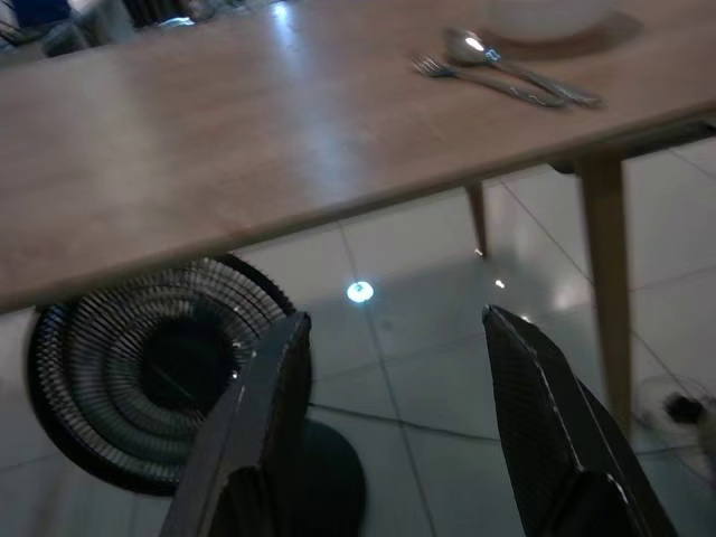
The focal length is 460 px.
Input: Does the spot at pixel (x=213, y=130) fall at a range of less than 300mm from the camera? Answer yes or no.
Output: No.
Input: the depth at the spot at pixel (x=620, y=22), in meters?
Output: 0.401m.
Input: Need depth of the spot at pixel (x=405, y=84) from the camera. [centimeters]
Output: 41.1cm.
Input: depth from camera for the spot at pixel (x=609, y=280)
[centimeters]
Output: 55.9cm.
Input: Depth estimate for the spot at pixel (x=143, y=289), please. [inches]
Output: 21.9in.
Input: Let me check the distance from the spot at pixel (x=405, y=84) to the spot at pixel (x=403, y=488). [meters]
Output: 0.758m.
